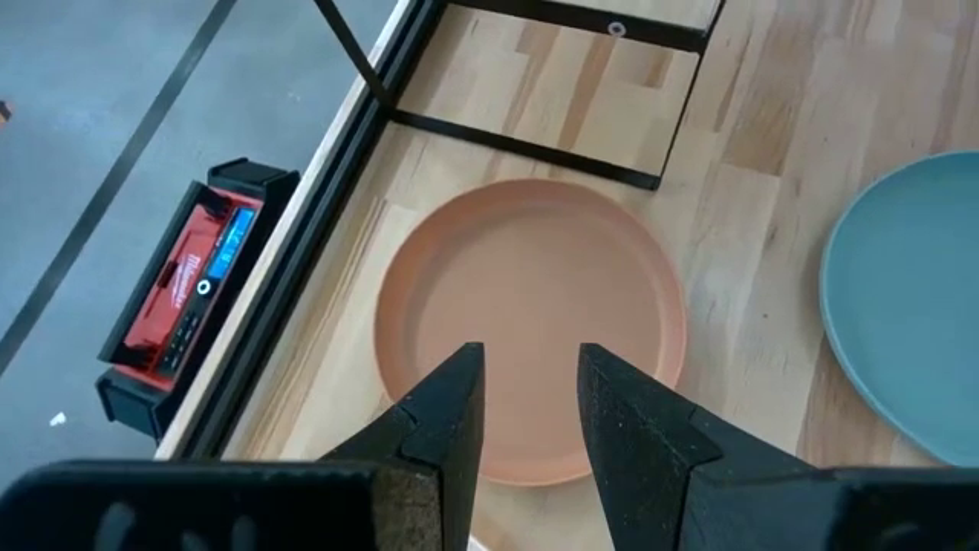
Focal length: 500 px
Prompt: If I flick the teal plate seen at (898, 276) sideways toward whichever left-or-right border of the image is closest, does it go left or right?
Response: Right.

Prompt: Taking min over x of the image's centre point and the teal plate seen at (898, 276), which would be picked, the centre or the object?
Response: The centre.

